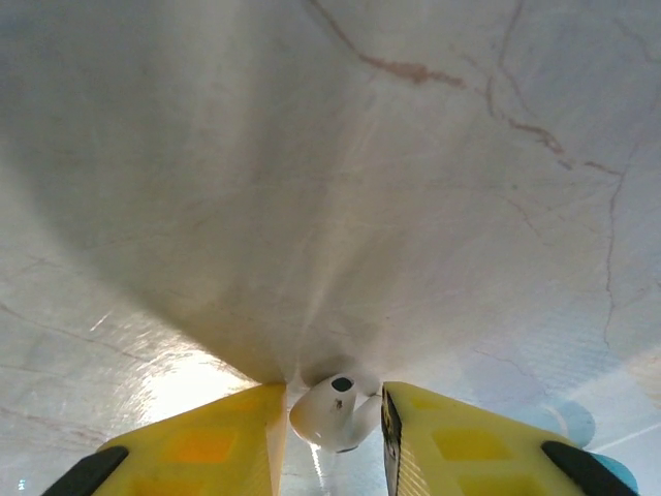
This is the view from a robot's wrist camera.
For the spot at column 126, row 396 versus the spot at column 635, row 319, the deeper object is the spot at column 635, row 319.
Of the spot at column 505, row 464 and the spot at column 316, row 394, the one nearer the lens is the spot at column 505, row 464.
In the real scene, the spot at column 497, row 206 and the spot at column 635, row 319 are separated by 9.5 centimeters, point to point.
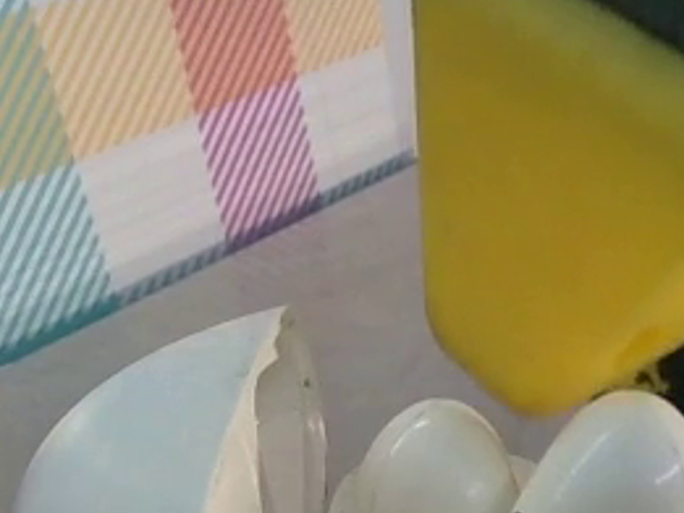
For the spot at column 51, row 498 versus the spot at column 394, row 260, the deeper object is the spot at column 394, row 260.
Of the spot at column 659, row 318 and the spot at column 17, row 242, the one nearer the lens is the spot at column 659, row 318.
In the real scene, the spot at column 51, row 498 and the spot at column 394, row 260 are separated by 56.5 centimeters, point to point.
